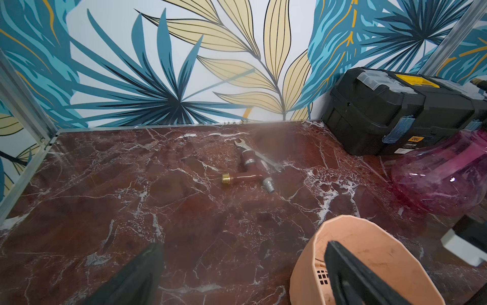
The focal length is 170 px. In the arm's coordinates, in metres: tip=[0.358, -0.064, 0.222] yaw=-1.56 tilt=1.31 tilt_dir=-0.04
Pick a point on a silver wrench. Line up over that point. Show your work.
Silver wrench: pixel (241, 144)
Going straight down, the gripper lands: below the image
Error right in the image ~ 0.028 m
Error up in the image ~ 0.319 m
Image right, in the arm's axes = (cos(yaw), sin(yaw)) = (cos(-1.56), sin(-1.56)) = (0.011, -1.000)
Image up, in the arm's axes = (-sin(yaw), cos(yaw)) = (1.000, 0.011)
Move = error right * image right + error up * image up = 0.028 * (0.011, -1.000) + 0.319 * (1.000, 0.011) = (0.319, -0.024) m
Goal = tip + move = (0.358, -0.064) + (0.319, -0.024) = (0.677, -0.088) m
Distance to move = sqrt(0.319**2 + (-0.024)**2) = 0.320 m
Lined up already (within 0.02 m)? 0.320 >= 0.02, so no
